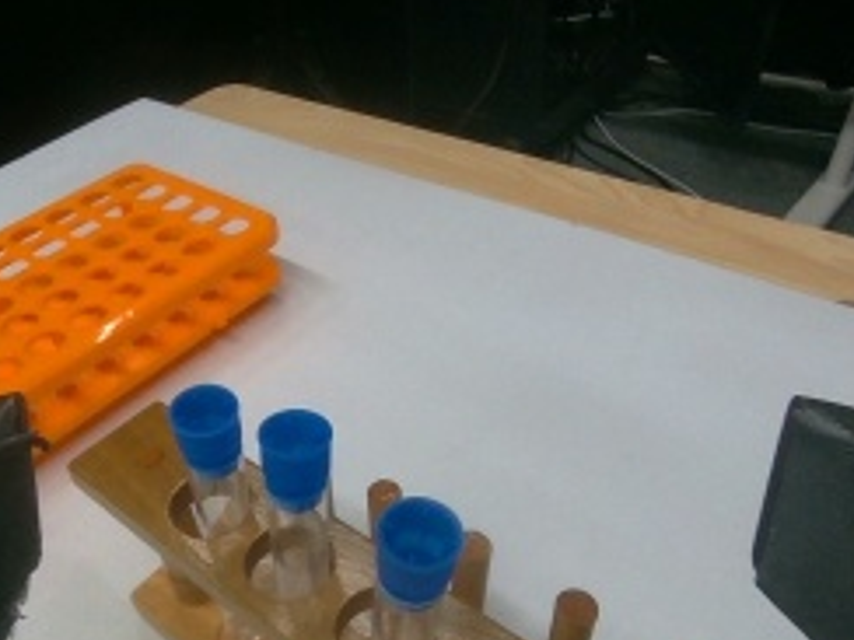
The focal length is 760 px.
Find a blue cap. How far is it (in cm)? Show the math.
Location: (418, 529)
Edges: (398, 598), (430, 502)
Apparent span = sqrt((430 - 398)^2 + (598 - 502)^2) = 101 px
Physical span: about 1.9 cm
Depth = focal length * physical span / apparent span = 760 * 1.9 / 101 = 14.3 cm
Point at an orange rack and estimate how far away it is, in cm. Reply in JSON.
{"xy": [85, 295], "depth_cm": 35.5}
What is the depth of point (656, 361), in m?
0.349
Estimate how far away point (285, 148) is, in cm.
55.3
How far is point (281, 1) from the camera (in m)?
1.515
